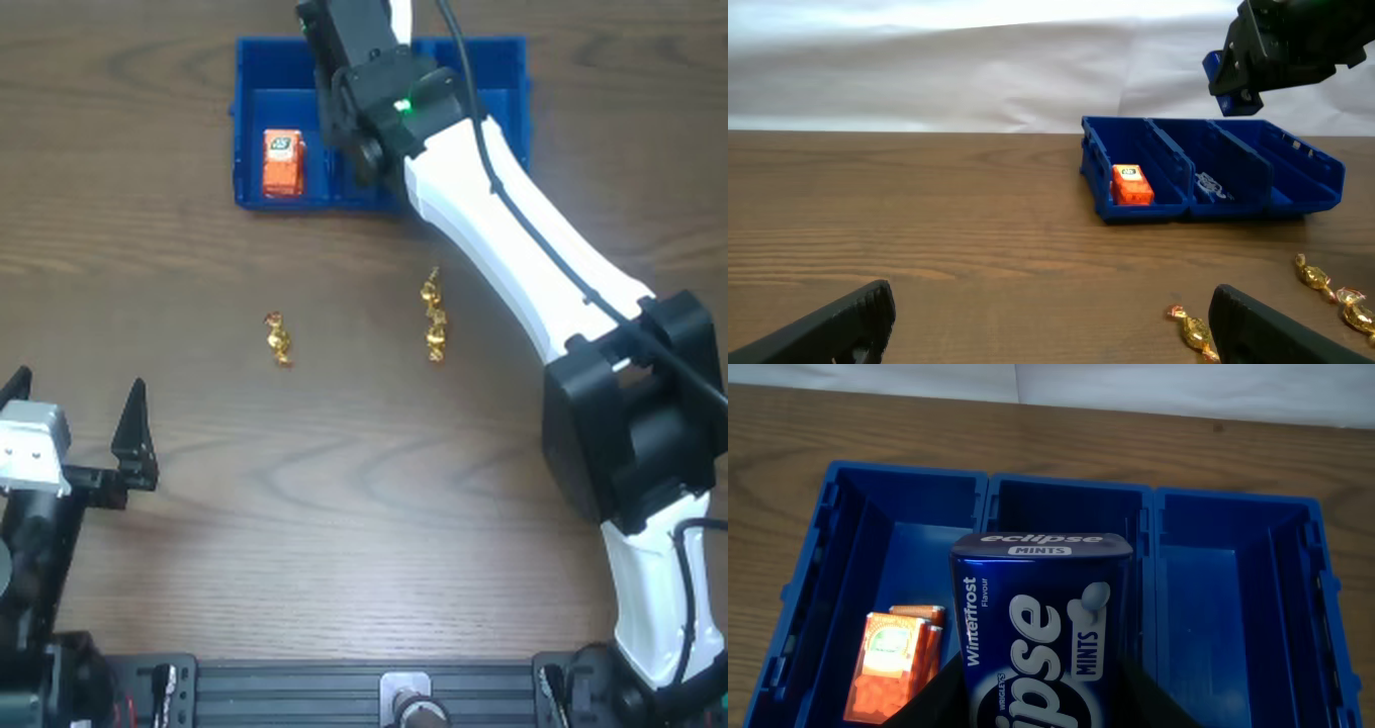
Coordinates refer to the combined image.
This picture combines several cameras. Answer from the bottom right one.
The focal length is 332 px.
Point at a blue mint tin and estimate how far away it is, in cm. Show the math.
Pixel: (1036, 632)
Endpoints: (960, 630), (1121, 630)
Size in pixels = 1121 - 960 = 161 px
True size ≈ 3.5 cm
Distance = focal length · true size / size in pixels = 332 · 3.5 / 161 = 7.2 cm
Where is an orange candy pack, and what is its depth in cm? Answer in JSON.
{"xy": [892, 661], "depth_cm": 19.7}
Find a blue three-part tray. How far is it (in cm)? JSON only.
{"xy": [984, 491], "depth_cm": 19.5}
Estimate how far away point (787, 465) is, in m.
0.296
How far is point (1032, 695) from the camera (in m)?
0.072
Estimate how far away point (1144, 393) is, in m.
0.289
